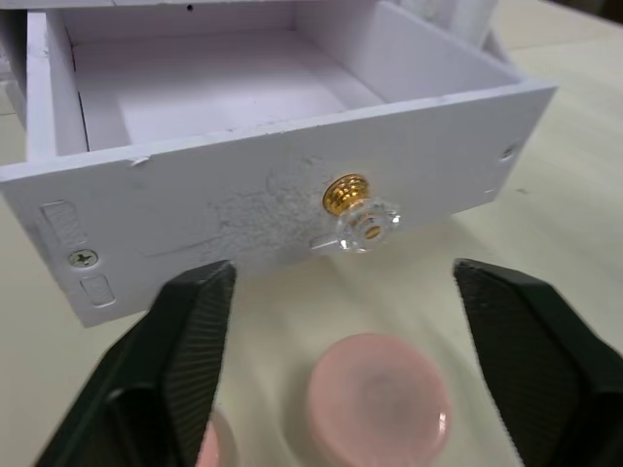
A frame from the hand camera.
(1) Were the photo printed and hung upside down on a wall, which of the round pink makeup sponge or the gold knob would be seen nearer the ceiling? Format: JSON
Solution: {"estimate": "the round pink makeup sponge"}
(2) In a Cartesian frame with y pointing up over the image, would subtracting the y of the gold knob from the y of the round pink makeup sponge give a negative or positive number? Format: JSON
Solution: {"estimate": "negative"}
